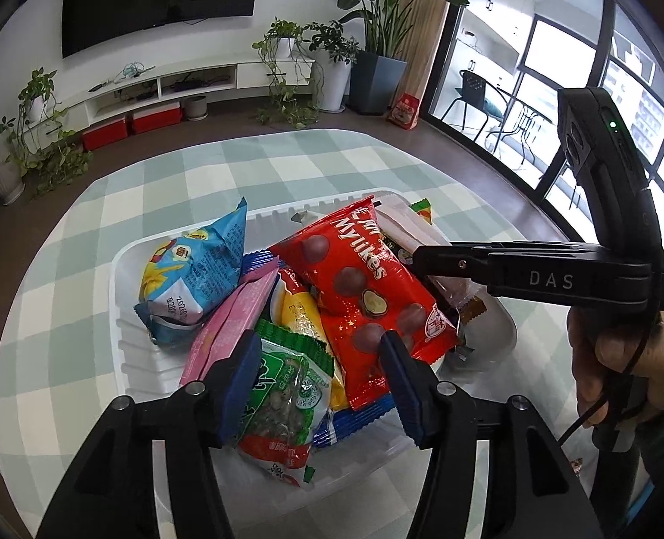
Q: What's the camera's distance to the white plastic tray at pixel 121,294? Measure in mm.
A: 152 mm
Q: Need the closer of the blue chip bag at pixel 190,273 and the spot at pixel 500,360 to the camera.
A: the blue chip bag at pixel 190,273
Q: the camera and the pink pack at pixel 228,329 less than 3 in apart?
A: no
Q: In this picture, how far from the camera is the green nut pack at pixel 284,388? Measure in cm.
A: 12.8 cm
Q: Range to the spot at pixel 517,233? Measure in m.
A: 0.368 m
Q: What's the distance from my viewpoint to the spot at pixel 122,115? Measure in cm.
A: 120.8 cm
